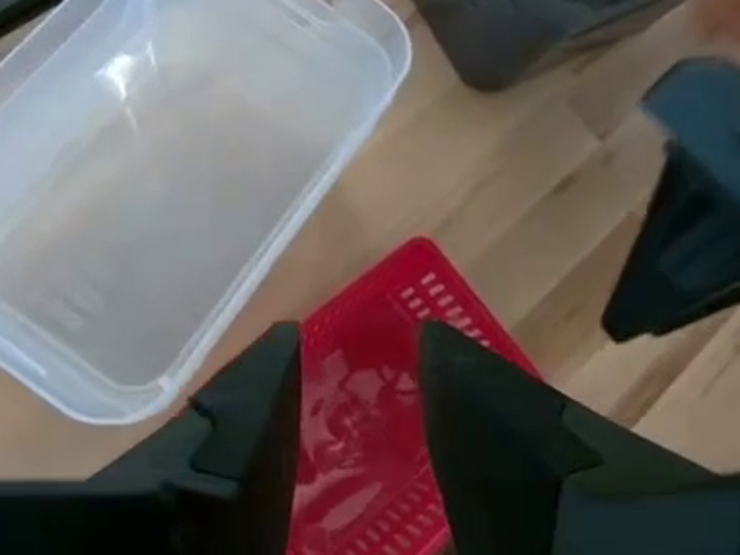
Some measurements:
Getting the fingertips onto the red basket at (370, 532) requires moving two centimetres to the right, nineteen centimetres down and fifteen centimetres forward.
